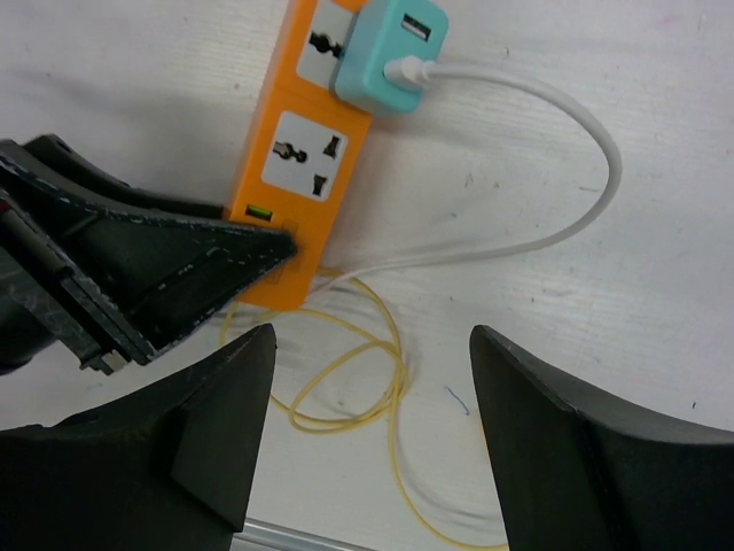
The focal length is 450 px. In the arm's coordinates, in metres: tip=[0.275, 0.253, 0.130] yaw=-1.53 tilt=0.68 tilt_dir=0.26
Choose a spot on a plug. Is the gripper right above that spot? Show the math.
Plug: pixel (391, 29)
Where the gripper would land: (409, 270)
Error right in the image: about 0.001 m
Error up in the image: about 0.102 m
Image right, in the arm's axes = (cos(yaw), sin(yaw)) = (cos(-1.53), sin(-1.53)) = (0.041, -0.999)
Image up, in the arm's axes = (-sin(yaw), cos(yaw)) = (0.999, 0.041)
Move = error right * image right + error up * image up = 0.001 * (0.041, -0.999) + 0.102 * (0.999, 0.041) = (0.102, 0.003) m
Goal = tip + move = (0.275, 0.253) + (0.102, 0.003) = (0.377, 0.256) m
Distance to move = sqrt(0.102^2 + 0.003^2) = 0.102 m
Lined up (within 0.02 m)? 0.102 >= 0.02, so no
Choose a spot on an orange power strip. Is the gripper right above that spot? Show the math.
Orange power strip: pixel (304, 140)
Where the gripper would land: (409, 270)
Error right in the image: about -0.043 m
Error up in the image: about 0.068 m
Image right, in the arm's axes = (cos(yaw), sin(yaw)) = (cos(-1.53), sin(-1.53)) = (0.041, -0.999)
Image up, in the arm's axes = (-sin(yaw), cos(yaw)) = (0.999, 0.041)
Move = error right * image right + error up * image up = -0.043 * (0.041, -0.999) + 0.068 * (0.999, 0.041) = (0.066, 0.046) m
Goal = tip + move = (0.275, 0.253) + (0.066, 0.046) = (0.341, 0.299) m
Distance to move = sqrt(0.066^2 + 0.046^2) = 0.080 m
Lined up (within 0.02 m)? 0.080 >= 0.02, so no
